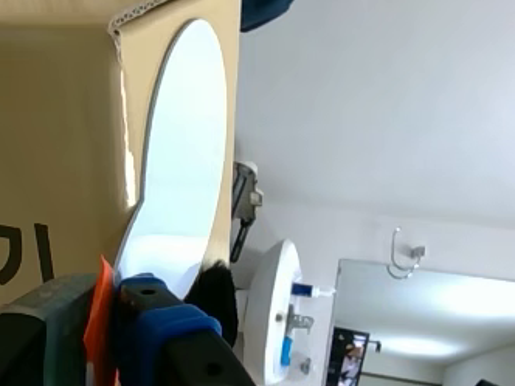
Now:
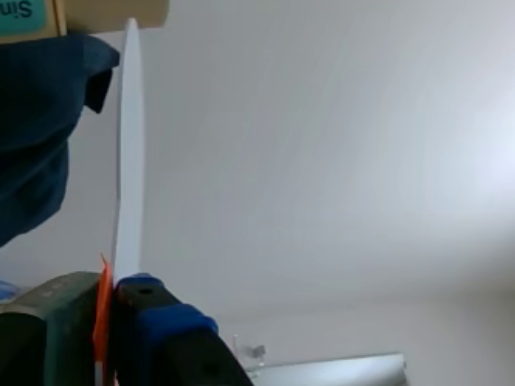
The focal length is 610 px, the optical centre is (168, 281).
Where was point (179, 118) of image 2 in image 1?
out of view
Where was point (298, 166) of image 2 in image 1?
out of view
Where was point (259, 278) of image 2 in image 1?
[443, 173]
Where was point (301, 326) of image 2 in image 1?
[473, 237]
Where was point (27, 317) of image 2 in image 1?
on the gripper
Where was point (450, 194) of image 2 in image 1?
out of view
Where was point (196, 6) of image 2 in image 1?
out of view
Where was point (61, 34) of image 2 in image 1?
out of view
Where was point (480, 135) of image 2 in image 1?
out of view
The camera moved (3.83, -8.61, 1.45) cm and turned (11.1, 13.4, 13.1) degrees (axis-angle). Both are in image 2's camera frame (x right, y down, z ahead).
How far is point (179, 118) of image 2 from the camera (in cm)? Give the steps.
Match in image 1: out of view, so can't triangulate
Depth ≈ 140.5 cm
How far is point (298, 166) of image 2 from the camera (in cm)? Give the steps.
Match in image 1: out of view, so can't triangulate
Depth ≈ 160.5 cm
